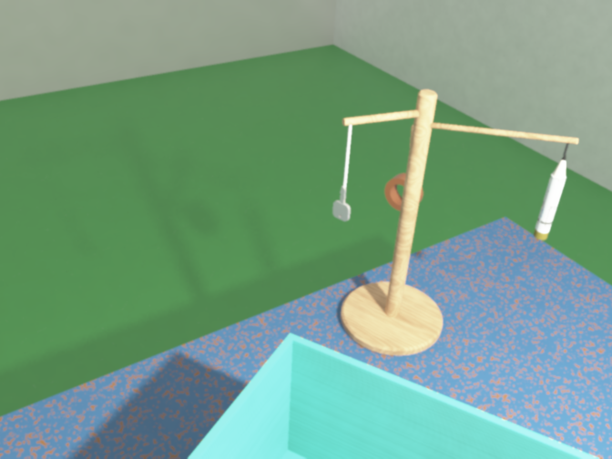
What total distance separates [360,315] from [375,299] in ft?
0.141

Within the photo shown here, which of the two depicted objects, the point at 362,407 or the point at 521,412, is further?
the point at 521,412

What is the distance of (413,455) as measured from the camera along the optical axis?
24.22 inches

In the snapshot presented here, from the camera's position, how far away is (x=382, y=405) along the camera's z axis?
0.602 meters

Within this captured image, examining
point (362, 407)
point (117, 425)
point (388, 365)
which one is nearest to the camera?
point (362, 407)

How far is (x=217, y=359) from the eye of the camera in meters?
0.822

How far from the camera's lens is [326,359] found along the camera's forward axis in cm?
60.7

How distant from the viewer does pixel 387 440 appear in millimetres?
622

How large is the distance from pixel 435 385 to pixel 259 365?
223 mm

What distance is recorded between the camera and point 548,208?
0.663 m

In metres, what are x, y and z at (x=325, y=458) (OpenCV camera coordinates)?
(0.021, 0.244, 0.686)

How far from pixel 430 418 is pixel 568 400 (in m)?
0.302

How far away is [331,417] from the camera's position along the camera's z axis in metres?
0.647

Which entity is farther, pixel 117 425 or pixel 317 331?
pixel 317 331

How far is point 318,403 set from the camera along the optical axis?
2.119ft

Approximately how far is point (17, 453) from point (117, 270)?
5.313ft

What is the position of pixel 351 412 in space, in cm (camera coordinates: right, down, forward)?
(4.4, 17.8, 62.8)
